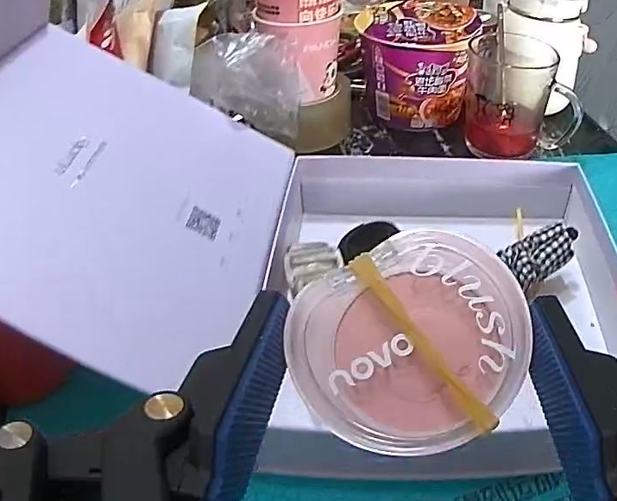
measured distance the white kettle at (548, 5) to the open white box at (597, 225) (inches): 10.3
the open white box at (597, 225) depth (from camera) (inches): 12.9
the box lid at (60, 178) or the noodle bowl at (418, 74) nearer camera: box lid
